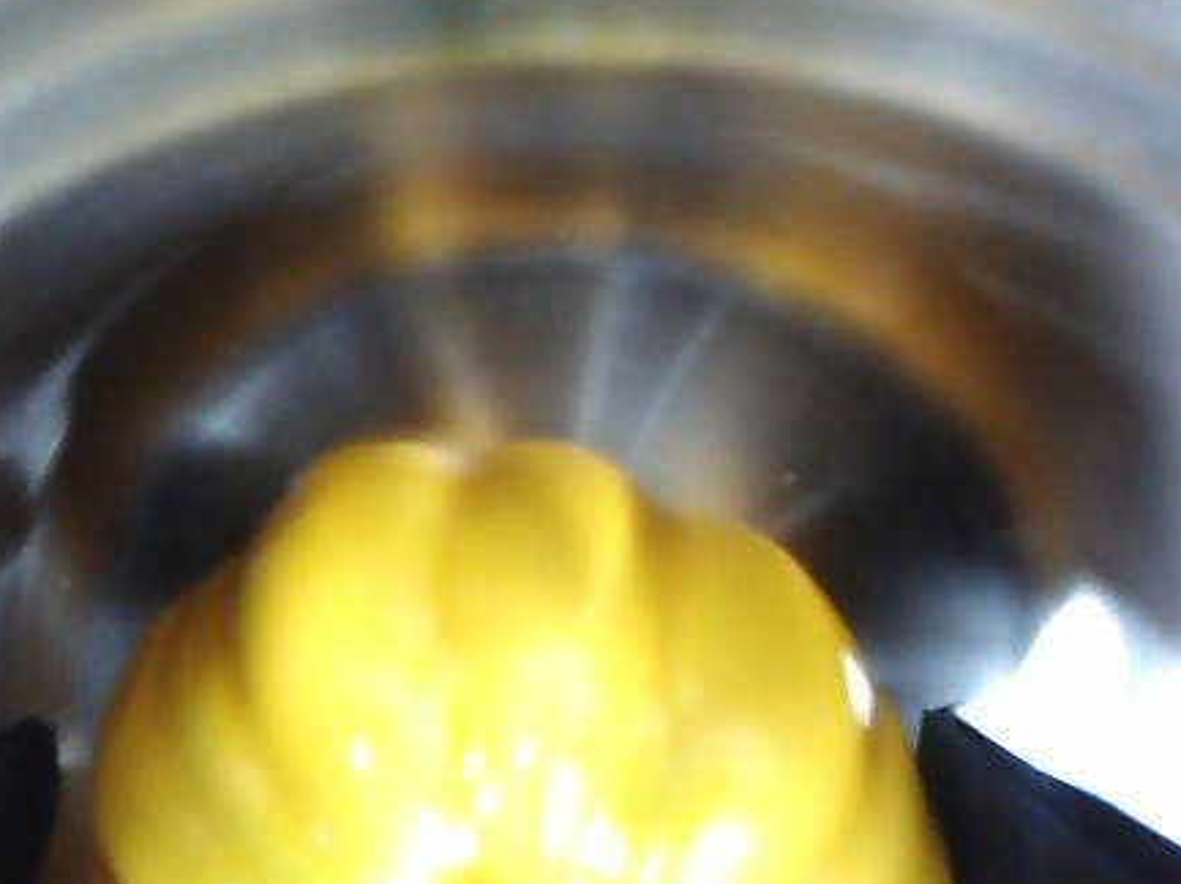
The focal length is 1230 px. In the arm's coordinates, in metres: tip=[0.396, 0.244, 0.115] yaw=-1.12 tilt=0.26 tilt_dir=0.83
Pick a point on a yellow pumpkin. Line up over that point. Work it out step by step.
Yellow pumpkin: at (519, 735)
Going straight down, the gripper lands at: (495, 756)
Error right in the image ≈ 0.004 m
Error up in the image ≈ 0.013 m
Image right, in the arm's axes = (cos(yaw), sin(yaw)) = (cos(-1.12), sin(-1.12)) = (0.436, -0.900)
Image up, in the arm's axes = (-sin(yaw), cos(yaw)) = (0.900, 0.436)
Move = error right × image right + error up × image up = 0.004 × (0.436, -0.900) + 0.013 × (0.900, 0.436) = (0.013, 0.002) m
Goal = tip + move = (0.396, 0.244) + (0.013, 0.002) = (0.409, 0.246) m
Distance to move = √(0.013² + 0.002²) = 0.013 m
Lined up to begin with (within 0.02 m)? 0.013 < 0.02, so yes
